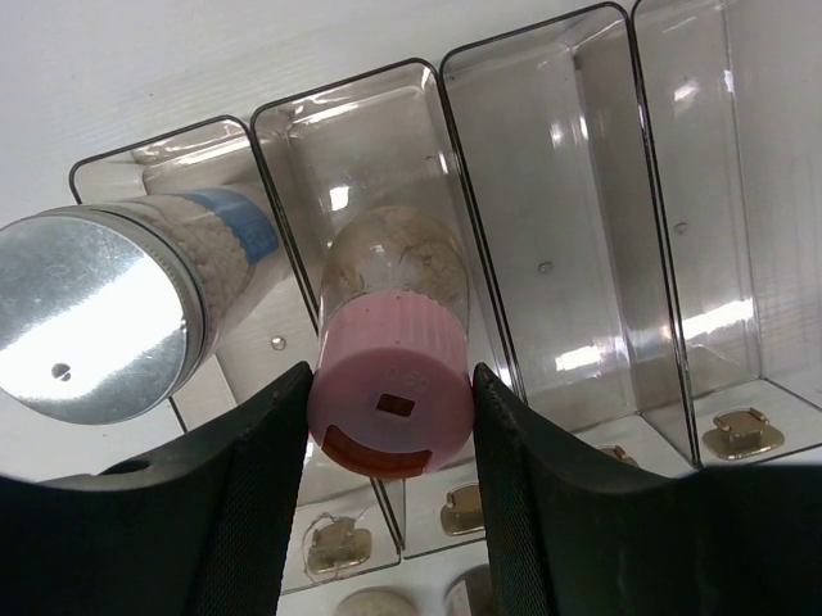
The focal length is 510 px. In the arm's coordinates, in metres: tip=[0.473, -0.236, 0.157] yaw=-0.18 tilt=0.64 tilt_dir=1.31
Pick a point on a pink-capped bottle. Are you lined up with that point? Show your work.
Pink-capped bottle: pixel (389, 403)
Spot straight below the gripper: (390, 369)
Offset right in the image: about 0.000 m
Offset up in the image: about -0.003 m
Image right, in the arm's axes = (cos(yaw), sin(yaw)) = (cos(-0.18), sin(-0.18)) = (0.984, -0.179)
Image up, in the arm's axes = (-sin(yaw), cos(yaw)) = (0.179, 0.984)
Move = offset right * image right + offset up * image up = 0.000 * (0.984, -0.179) + (-0.003) * (0.179, 0.984) = (-0.001, -0.003) m
Target = tip + move = (0.473, -0.236) + (-0.001, -0.003) = (0.472, -0.239) m
Distance to move = sqrt((-0.001)^2 + (-0.003)^2) = 0.003 m
Lined up (within 0.02 m)? 0.003 < 0.02, so yes
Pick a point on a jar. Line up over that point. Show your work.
Jar: pixel (121, 294)
Spot straight below the gripper: (390, 369)
Offset right in the image: about -0.069 m
Offset up in the image: about 0.026 m
Image right, in the arm's axes = (cos(yaw), sin(yaw)) = (cos(-0.18), sin(-0.18)) = (0.984, -0.179)
Image up, in the arm's axes = (-sin(yaw), cos(yaw)) = (0.179, 0.984)
Move = offset right * image right + offset up * image up = -0.069 * (0.984, -0.179) + 0.026 * (0.179, 0.984) = (-0.063, 0.038) m
Target = tip + move = (0.473, -0.236) + (-0.063, 0.038) = (0.410, -0.198) m
Distance to move = sqrt((-0.063)^2 + 0.038^2) = 0.074 m
Lined up before the move (within 0.02 m)? 0.074 >= 0.02, so no
